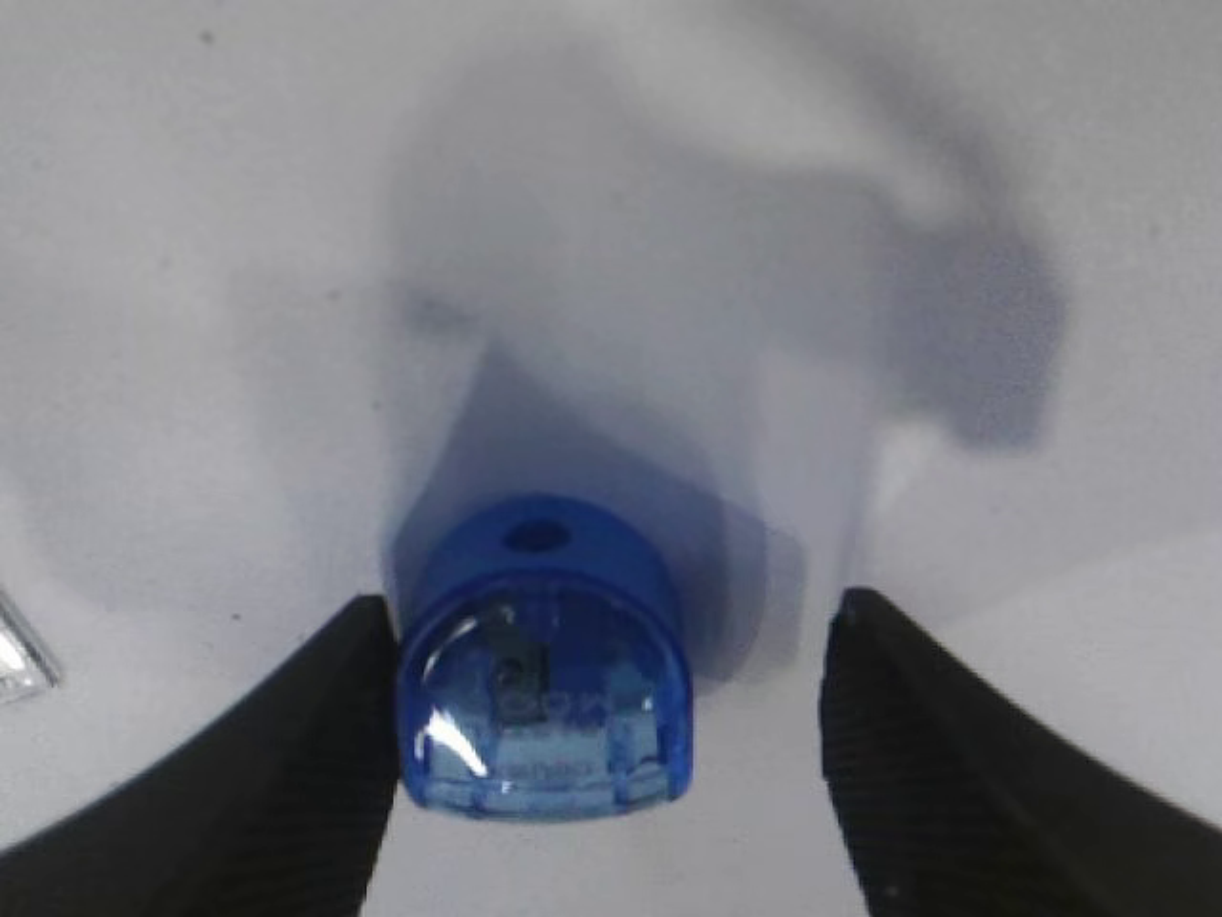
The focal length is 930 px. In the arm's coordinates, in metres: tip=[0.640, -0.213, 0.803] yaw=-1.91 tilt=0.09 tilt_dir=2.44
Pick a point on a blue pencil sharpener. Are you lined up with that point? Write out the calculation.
Blue pencil sharpener: pixel (545, 679)
Going straight down, the gripper lands at: (605, 619)
Offset right in the image ~ -0.007 m
Offset up in the image ~ 0.003 m
Image right, in the arm's axes = (cos(yaw), sin(yaw)) = (cos(-1.91), sin(-1.91)) = (-0.333, -0.943)
Image up, in the arm's axes = (-sin(yaw), cos(yaw)) = (0.943, -0.333)
Move = offset right * image right + offset up * image up = -0.007 * (-0.333, -0.943) + 0.003 * (0.943, -0.333) = (0.005, 0.006) m
Target = tip + move = (0.640, -0.213) + (0.005, 0.006) = (0.645, -0.207) m
Length of the move = sqrt(0.005**2 + 0.006**2) = 0.008 m
Lined up (within 0.02 m)? 0.008 < 0.02, so yes
